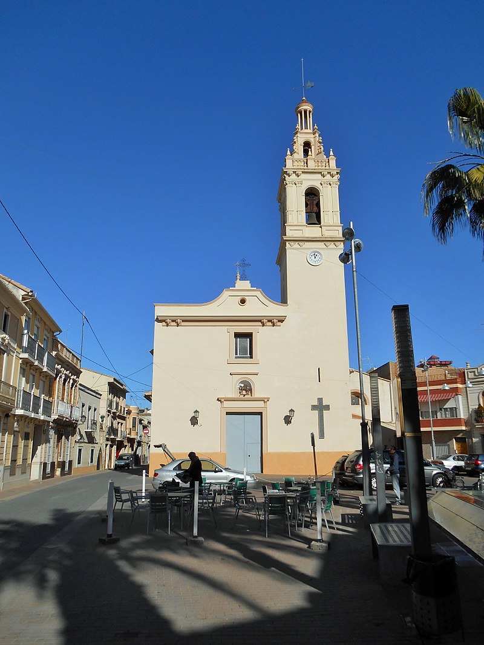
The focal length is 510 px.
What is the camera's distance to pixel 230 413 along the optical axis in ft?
91.1

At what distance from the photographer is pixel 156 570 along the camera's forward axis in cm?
742

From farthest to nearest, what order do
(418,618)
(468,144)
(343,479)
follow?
(343,479)
(468,144)
(418,618)

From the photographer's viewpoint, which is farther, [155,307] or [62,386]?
[62,386]

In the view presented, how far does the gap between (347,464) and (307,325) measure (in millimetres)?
9871

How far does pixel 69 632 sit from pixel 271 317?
79.5ft

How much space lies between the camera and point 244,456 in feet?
89.9

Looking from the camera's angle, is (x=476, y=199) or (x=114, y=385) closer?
(x=476, y=199)

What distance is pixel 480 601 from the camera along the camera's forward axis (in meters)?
5.78

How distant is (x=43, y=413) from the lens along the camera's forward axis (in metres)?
29.6

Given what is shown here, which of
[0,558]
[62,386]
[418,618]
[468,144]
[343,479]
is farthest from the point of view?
[62,386]

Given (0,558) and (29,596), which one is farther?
(0,558)

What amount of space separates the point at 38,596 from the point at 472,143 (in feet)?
38.5

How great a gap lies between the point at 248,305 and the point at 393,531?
22.4 meters

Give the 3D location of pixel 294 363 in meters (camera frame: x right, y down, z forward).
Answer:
(2.91, 2.25, 28.48)

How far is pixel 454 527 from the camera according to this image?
5.15 m

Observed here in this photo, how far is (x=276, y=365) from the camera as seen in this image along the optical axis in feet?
93.2

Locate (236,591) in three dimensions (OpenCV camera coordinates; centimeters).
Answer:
(-7, 337, 641)

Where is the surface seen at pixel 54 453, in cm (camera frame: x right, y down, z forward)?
(-1255, 880, 3431)

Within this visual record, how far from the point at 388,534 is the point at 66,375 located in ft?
110

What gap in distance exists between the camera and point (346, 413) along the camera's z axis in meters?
27.7

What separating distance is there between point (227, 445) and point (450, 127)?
20.1 meters

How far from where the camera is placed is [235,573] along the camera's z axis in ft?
23.7
